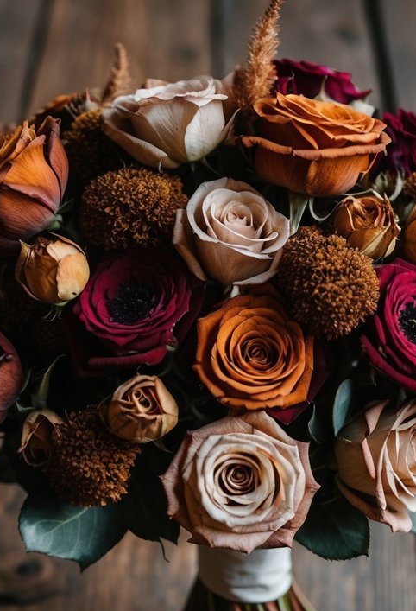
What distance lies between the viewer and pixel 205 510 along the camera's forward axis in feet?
1.78

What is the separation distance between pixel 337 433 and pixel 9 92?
1.01 meters

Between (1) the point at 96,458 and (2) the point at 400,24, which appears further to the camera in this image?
(2) the point at 400,24

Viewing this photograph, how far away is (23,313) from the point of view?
2.01 ft

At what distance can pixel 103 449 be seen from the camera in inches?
22.3

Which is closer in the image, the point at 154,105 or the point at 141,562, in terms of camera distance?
the point at 154,105

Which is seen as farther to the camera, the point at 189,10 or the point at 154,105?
the point at 189,10

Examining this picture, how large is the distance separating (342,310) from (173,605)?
0.42 metres

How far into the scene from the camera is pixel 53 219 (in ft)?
2.01

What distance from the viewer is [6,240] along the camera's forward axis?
0.60m

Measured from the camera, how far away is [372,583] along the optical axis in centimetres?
88

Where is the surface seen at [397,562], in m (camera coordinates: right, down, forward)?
(0.18, 0.24, 0.90)

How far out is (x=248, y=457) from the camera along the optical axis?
0.55 meters

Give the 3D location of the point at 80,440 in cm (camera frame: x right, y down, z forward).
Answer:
(-7, 8, 57)

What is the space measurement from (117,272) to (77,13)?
1.13 metres

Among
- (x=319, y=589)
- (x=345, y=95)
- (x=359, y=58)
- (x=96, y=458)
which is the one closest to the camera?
(x=96, y=458)

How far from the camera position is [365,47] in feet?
5.05

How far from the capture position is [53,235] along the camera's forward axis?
60 centimetres

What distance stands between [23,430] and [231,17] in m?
1.15

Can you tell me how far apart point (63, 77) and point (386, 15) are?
1.78 feet

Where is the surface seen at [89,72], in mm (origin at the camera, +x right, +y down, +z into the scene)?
(-173, -340, 1475)

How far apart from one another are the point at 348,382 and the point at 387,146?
171mm

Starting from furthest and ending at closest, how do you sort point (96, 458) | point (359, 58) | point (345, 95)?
point (359, 58) → point (345, 95) → point (96, 458)
